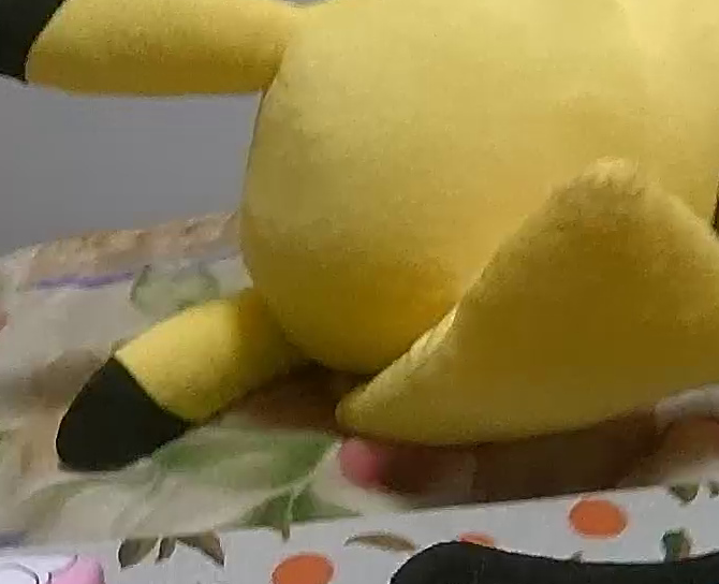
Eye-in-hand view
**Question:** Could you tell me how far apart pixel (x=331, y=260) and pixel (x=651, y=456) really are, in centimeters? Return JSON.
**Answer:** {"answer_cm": 16}

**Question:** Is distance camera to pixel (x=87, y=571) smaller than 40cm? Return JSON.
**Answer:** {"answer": true}

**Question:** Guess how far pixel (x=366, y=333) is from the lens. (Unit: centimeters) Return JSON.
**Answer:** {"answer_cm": 34}

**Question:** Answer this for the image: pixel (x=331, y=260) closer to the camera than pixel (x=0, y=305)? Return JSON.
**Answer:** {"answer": true}

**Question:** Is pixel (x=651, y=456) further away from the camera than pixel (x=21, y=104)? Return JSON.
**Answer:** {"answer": false}

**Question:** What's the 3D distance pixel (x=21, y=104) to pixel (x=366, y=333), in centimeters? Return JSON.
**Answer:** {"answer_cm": 124}

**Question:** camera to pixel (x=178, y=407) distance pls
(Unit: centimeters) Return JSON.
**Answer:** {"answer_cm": 38}

